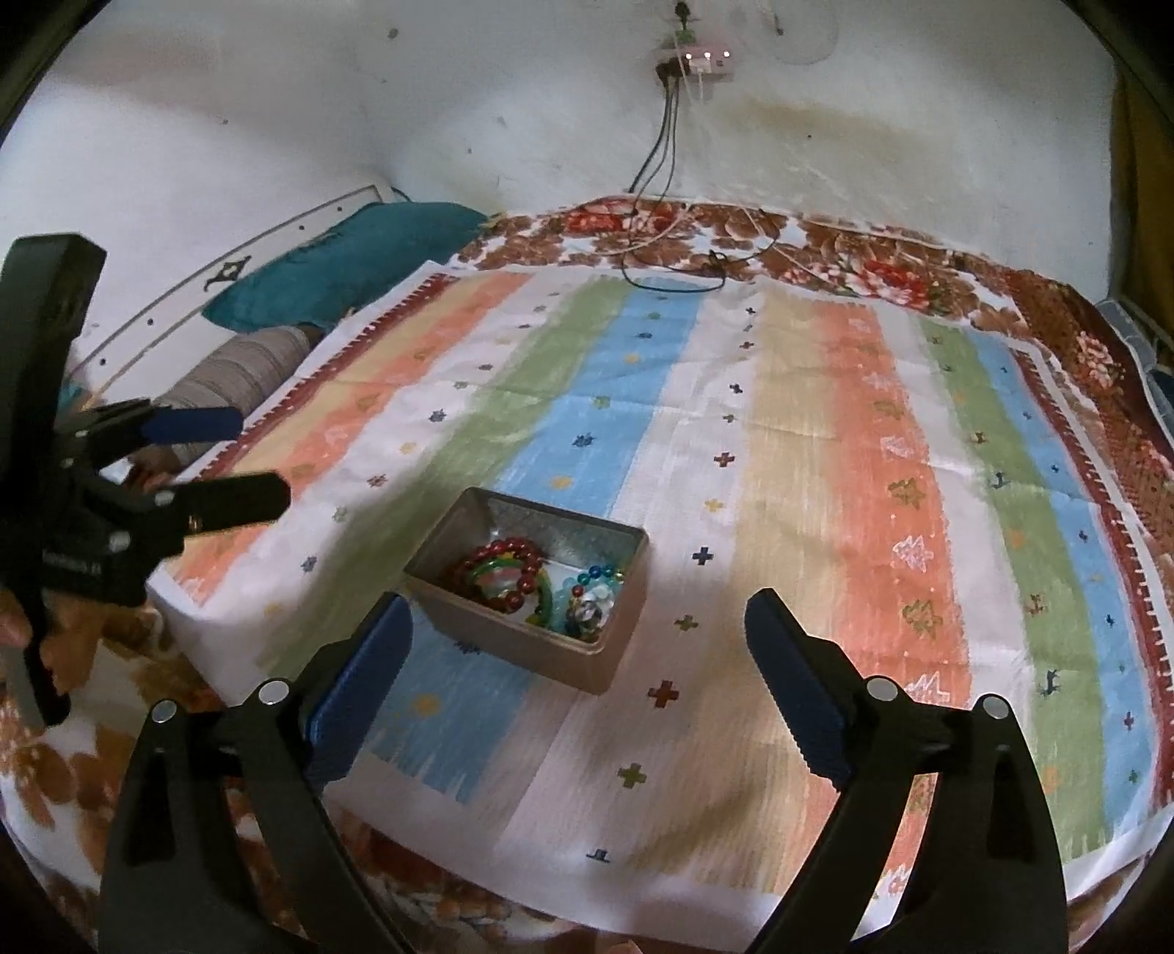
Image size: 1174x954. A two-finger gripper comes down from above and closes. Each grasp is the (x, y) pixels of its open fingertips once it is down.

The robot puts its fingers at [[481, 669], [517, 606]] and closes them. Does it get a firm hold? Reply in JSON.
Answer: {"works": true}

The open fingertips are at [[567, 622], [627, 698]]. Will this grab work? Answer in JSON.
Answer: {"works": true}

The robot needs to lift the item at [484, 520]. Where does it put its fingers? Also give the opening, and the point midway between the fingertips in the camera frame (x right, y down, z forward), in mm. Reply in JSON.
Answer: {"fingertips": [[444, 642], [478, 597]], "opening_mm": 40, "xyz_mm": [-82, 93, 282]}

